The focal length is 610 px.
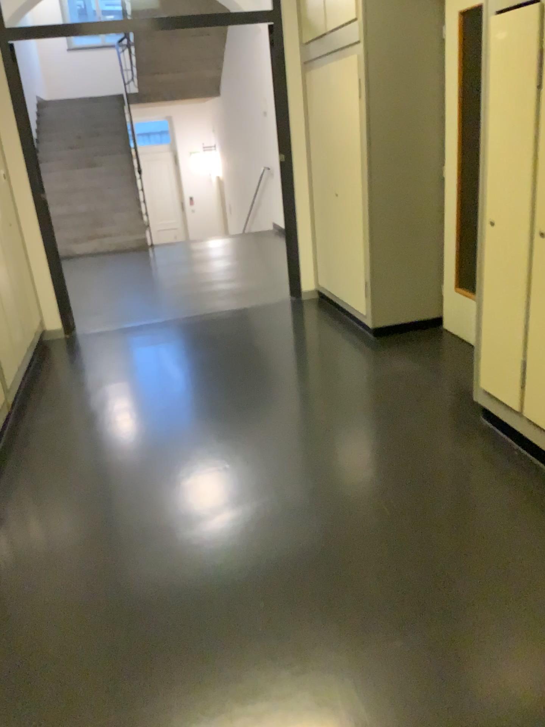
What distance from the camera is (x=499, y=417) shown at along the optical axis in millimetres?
2809

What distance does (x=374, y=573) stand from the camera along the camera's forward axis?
81.3 inches

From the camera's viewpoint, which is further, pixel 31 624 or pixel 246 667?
pixel 31 624

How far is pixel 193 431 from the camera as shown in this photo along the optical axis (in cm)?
319

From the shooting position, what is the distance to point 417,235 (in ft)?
13.2

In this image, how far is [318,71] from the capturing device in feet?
13.9

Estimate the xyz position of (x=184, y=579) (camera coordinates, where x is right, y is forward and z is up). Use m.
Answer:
(-0.30, 2.13, -0.78)

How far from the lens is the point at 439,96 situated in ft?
12.3

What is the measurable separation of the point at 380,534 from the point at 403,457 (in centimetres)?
57

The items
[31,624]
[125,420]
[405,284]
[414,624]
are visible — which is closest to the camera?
[414,624]

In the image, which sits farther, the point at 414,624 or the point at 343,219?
the point at 343,219

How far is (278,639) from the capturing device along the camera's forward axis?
1.84 m

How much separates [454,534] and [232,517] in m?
0.85

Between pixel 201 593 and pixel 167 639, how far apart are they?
209 mm

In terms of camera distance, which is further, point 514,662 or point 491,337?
point 491,337

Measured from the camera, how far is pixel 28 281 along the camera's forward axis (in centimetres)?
439

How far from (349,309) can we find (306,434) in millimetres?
1791

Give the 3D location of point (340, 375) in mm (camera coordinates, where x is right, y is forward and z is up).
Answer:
(423, 3715, -118)

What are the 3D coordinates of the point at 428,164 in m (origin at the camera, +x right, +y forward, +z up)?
(1.01, 3.90, 1.22)

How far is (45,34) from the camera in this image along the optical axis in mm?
4273

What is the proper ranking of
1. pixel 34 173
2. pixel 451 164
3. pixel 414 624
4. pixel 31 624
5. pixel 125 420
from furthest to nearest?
pixel 34 173 → pixel 451 164 → pixel 125 420 → pixel 31 624 → pixel 414 624

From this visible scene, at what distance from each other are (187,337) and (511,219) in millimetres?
2724

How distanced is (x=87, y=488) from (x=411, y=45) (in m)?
3.07
